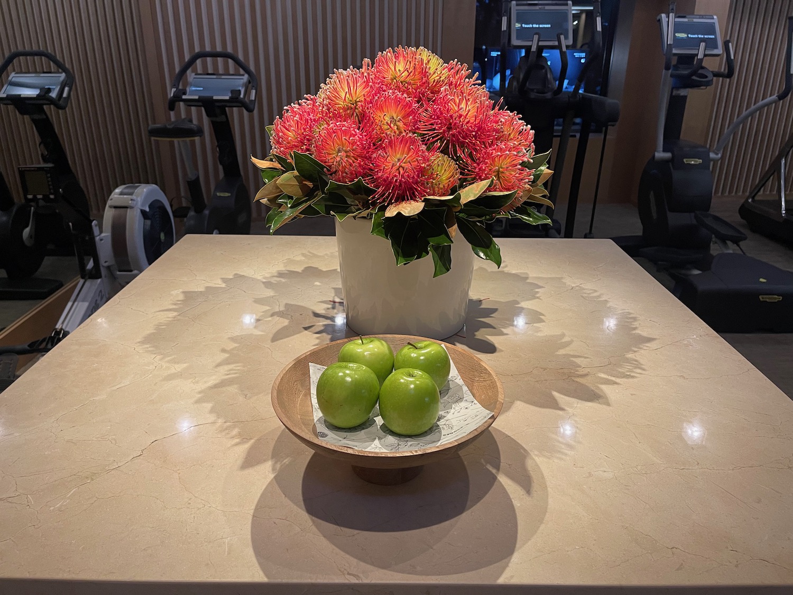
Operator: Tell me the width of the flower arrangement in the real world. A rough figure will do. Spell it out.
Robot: forty-one centimetres
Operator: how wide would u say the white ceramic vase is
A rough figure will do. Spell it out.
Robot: twenty-two centimetres
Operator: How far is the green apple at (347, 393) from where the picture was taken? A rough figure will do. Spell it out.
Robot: one hundred centimetres
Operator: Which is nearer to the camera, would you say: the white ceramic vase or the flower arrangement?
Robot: the flower arrangement
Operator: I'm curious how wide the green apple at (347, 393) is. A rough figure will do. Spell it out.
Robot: eight centimetres
